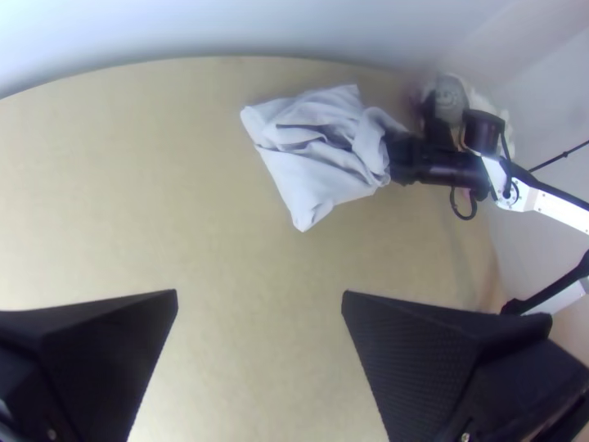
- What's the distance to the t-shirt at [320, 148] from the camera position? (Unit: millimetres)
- Around 375 millimetres.
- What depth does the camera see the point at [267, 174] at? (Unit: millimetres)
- Around 380 millimetres.
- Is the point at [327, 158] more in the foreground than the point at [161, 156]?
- Nope.
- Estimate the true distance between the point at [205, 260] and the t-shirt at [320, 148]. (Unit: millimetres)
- Around 209 millimetres.
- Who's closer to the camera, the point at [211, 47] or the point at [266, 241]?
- The point at [266, 241].
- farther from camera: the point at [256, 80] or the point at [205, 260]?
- The point at [256, 80].
